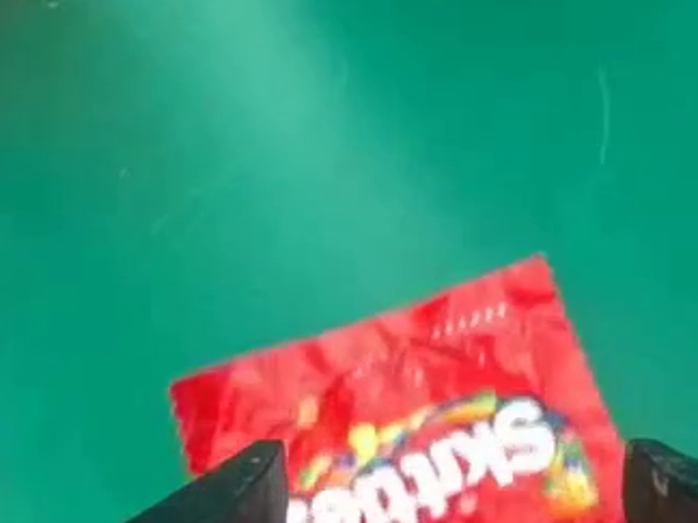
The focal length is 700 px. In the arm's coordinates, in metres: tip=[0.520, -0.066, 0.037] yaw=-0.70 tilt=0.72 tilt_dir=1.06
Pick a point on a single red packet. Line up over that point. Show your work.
Single red packet: pixel (403, 491)
Going straight down, the gripper lands at: (468, 501)
Error right in the picture ≈ -0.013 m
Error up in the picture ≈ 0.002 m
Picture right, in the arm's axes = (cos(yaw), sin(yaw)) = (cos(-0.70), sin(-0.70)) = (0.765, -0.644)
Picture up, in the arm's axes = (-sin(yaw), cos(yaw)) = (0.644, 0.765)
Move = error right × picture right + error up × picture up = -0.013 × (0.765, -0.644) + 0.002 × (0.644, 0.765) = (-0.009, 0.010) m
Target = tip + move = (0.520, -0.066) + (-0.009, 0.010) = (0.511, -0.056) m
Distance to move = √((-0.009)² + 0.010²) = 0.013 m
Lined up before moving (within 0.02 m)? 0.013 < 0.02, so yes
